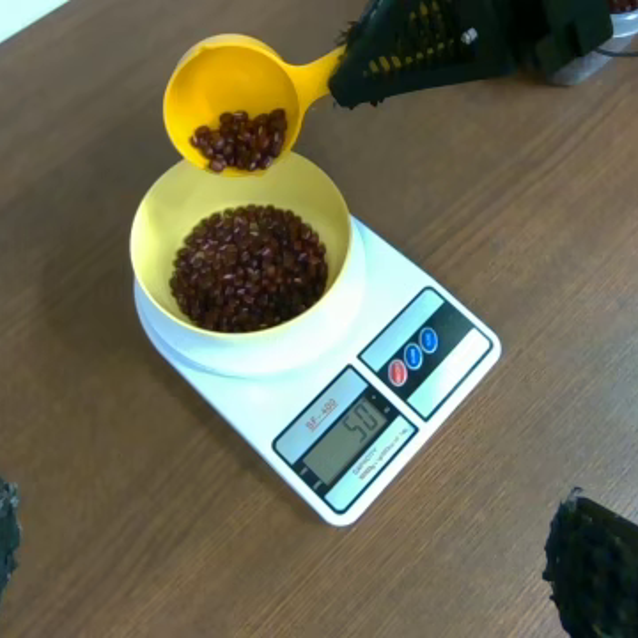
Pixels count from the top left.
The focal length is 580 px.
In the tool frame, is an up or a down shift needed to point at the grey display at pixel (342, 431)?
Down
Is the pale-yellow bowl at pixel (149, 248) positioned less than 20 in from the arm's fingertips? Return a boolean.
True
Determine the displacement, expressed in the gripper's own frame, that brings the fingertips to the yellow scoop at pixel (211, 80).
Left: 1.5 in / up: 2.2 in / forward: 8.7 in
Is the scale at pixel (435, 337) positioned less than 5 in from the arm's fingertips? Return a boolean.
False
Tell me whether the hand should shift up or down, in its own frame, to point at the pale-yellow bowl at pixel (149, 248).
Down
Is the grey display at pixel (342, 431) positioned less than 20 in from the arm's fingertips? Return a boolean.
True
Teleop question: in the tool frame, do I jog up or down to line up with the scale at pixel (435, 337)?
Down
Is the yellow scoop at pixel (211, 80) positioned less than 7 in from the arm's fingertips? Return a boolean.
False
